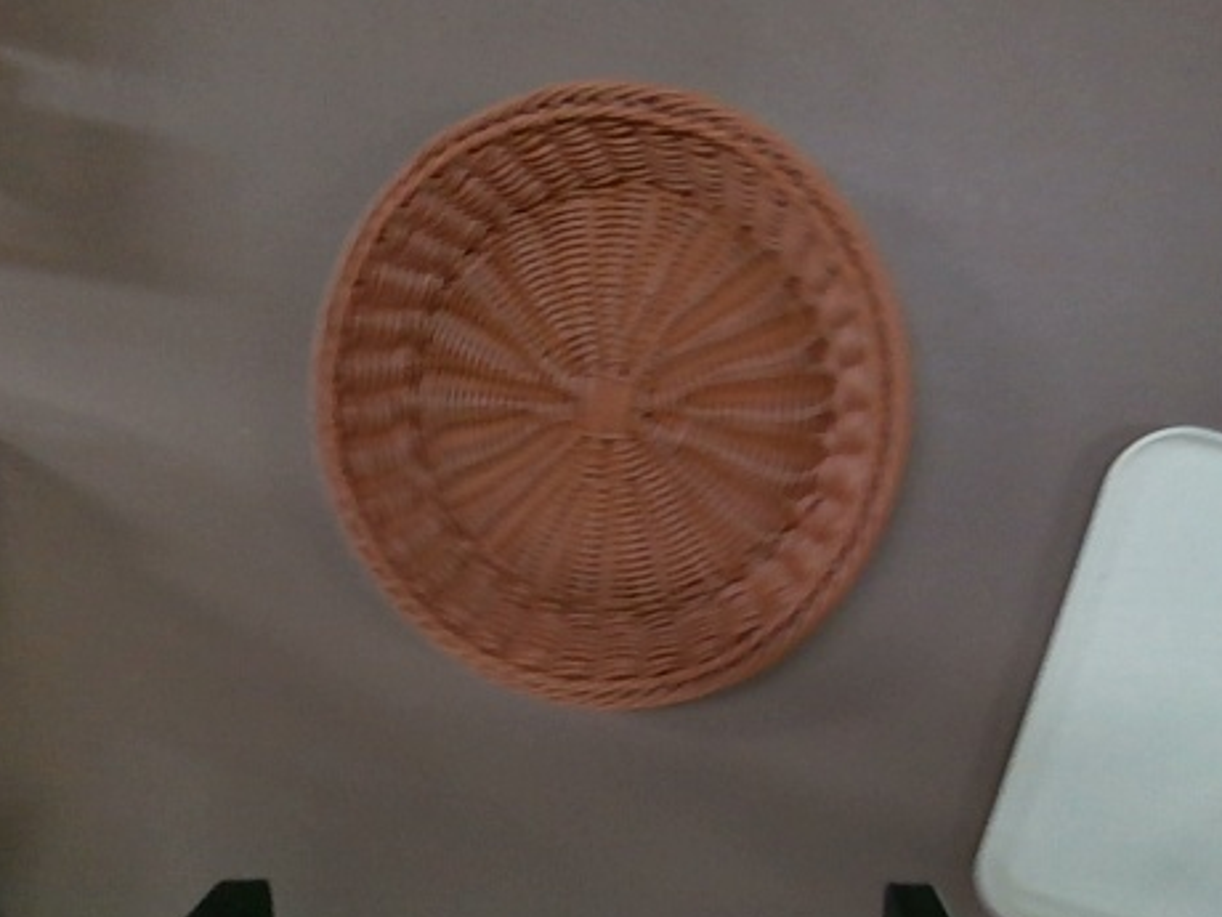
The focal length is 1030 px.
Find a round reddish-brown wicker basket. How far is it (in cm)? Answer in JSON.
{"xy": [612, 365], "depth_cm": 52.3}
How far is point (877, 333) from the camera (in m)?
0.453
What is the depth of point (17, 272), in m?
0.604
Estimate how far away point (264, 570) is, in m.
0.600
